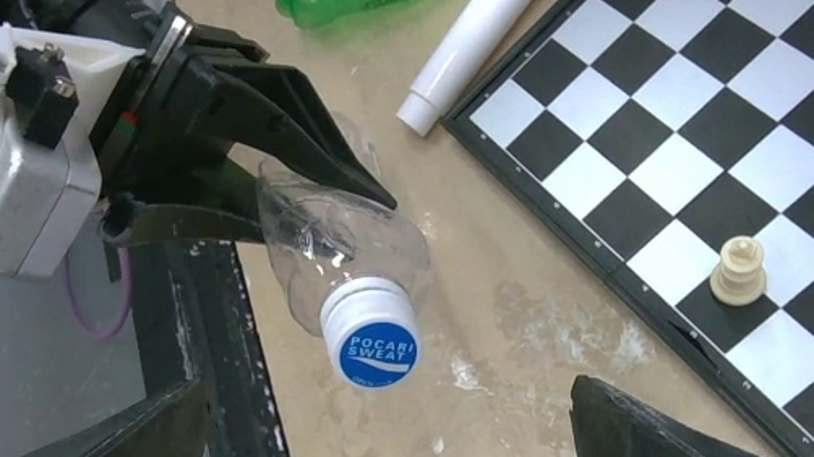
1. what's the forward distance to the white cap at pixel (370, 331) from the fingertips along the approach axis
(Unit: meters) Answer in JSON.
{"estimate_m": 0.04}
